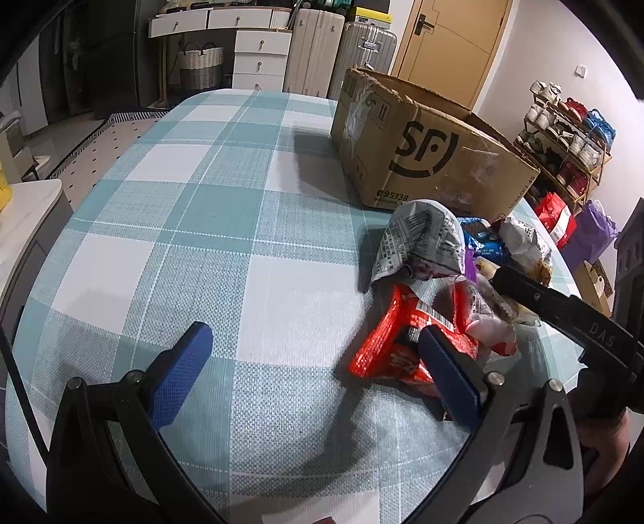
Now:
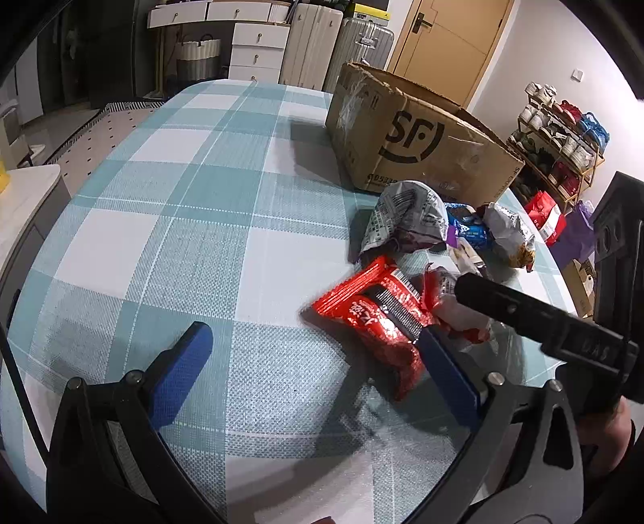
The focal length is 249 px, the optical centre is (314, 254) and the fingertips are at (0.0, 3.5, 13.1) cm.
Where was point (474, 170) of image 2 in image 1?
[489, 182]
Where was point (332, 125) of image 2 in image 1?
[338, 135]
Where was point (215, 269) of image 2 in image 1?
[215, 303]
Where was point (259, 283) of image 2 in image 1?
[261, 318]
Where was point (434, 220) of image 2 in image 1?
[451, 249]
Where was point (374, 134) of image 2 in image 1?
[384, 147]
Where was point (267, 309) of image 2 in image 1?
[270, 347]
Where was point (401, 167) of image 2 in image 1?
[413, 182]
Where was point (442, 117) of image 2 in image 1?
[456, 127]
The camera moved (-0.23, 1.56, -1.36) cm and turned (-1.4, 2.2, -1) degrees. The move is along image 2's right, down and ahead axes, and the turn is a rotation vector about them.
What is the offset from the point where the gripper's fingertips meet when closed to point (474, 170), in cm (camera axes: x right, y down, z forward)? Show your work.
Same point in image 1: (489, 182)
Lens distortion: too large to triangulate
Estimated depth ≈ 21.3 cm
Right of the camera ≈ 17.0 cm
Down from the camera ≈ -8.9 cm
From the fingertips = (right, down, depth) − fingertips = (17.0, -8.9, 21.3) − (0.0, 3.5, 13.1) = (17.0, -12.4, 8.2) cm
Is that point where the fingertips would close? no
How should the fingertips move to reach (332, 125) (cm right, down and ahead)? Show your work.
Same point in image 1: (338, 135)
Lens distortion: too large to triangulate
Estimated depth ≈ 28.8 cm
Right of the camera ≈ 2.3 cm
Down from the camera ≈ -16.6 cm
From the fingertips = (right, down, depth) − fingertips = (2.3, -16.6, 28.8) − (0.0, 3.5, 13.1) = (2.3, -20.1, 15.7) cm
Is that point where the fingertips would close? no
